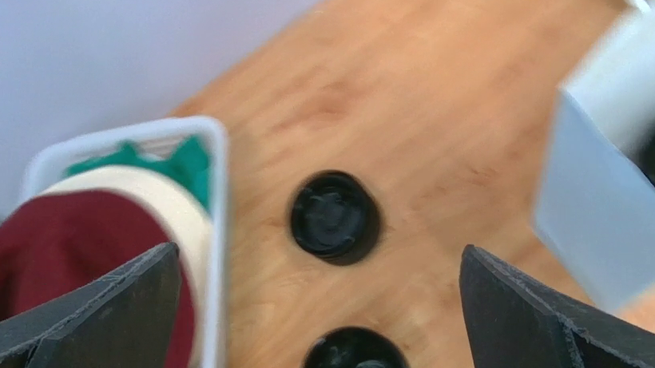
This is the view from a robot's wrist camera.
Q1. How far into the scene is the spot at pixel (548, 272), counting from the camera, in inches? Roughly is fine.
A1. 20 inches

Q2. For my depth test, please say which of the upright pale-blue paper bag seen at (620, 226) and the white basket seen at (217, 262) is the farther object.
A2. the white basket

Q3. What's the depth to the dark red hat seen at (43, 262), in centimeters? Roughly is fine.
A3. 42 centimeters

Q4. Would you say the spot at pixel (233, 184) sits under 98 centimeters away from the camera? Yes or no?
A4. yes

